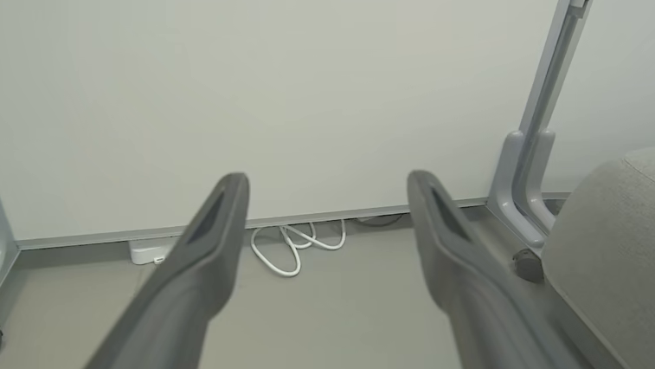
Q1. If you measured from the camera, would the point at <409, 288> or the point at <120, 53> be closer?
A1. the point at <120, 53>

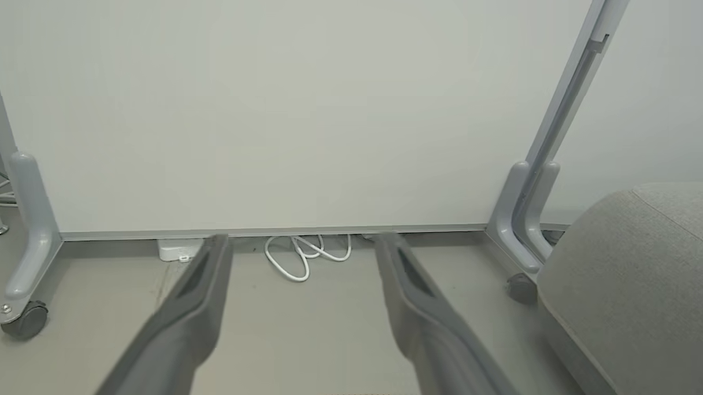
Q2. If you measured from the camera, would the point at <401, 107> or the point at <578, 128> be closer?
A2. the point at <401, 107>

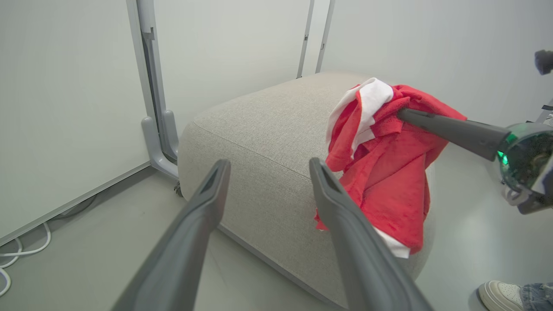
Q3. If you measured from the camera, would the point at <271, 49> or the point at <294, 187> be closer?
A3. the point at <294, 187>

